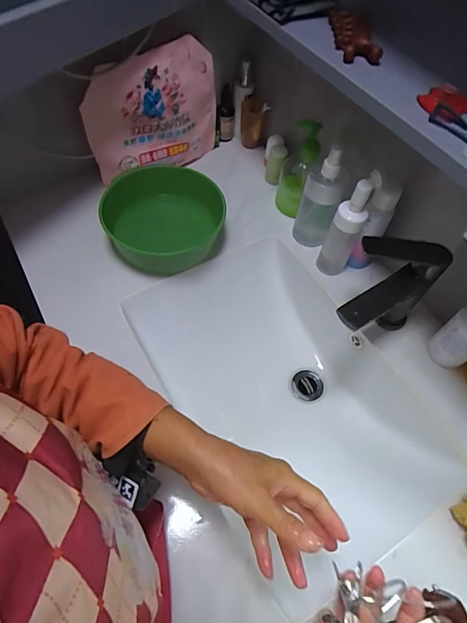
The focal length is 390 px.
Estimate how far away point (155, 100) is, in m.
0.678
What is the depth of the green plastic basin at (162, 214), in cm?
66.2
